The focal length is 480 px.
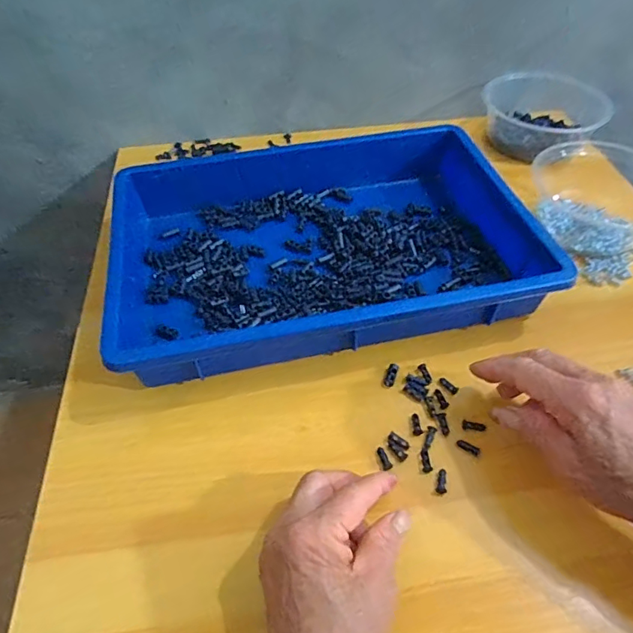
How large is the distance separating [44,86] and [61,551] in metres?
0.500

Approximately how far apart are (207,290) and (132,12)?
32.5cm

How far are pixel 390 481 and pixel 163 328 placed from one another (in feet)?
0.750

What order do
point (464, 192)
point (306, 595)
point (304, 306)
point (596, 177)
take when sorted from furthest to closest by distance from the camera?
1. point (596, 177)
2. point (464, 192)
3. point (304, 306)
4. point (306, 595)

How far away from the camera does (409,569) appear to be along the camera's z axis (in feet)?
1.004

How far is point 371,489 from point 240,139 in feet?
1.606

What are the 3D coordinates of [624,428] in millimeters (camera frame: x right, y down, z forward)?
(175, 64, 271)

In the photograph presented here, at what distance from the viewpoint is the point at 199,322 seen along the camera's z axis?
414 mm

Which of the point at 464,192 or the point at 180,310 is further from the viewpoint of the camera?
the point at 464,192

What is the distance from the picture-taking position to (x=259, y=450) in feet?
1.162

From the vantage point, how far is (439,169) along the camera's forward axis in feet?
1.689

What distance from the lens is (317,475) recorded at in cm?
30.2

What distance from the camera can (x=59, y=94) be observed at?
55.5 cm

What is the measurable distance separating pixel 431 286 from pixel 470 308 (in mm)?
64

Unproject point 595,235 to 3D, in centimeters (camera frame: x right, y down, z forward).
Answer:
(27.4, -7.9, 47.1)

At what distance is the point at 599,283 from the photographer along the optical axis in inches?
17.80

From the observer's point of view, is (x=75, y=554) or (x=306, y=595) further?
(x=75, y=554)

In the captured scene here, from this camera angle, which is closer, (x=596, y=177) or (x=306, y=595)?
(x=306, y=595)

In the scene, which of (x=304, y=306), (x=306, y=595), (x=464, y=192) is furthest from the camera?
(x=464, y=192)

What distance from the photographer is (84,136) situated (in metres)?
0.599

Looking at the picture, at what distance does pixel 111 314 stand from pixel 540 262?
0.350 metres

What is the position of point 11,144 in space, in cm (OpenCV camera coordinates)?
(-37.9, -21.3, 59.5)

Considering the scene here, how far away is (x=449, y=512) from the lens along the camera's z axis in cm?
32.4
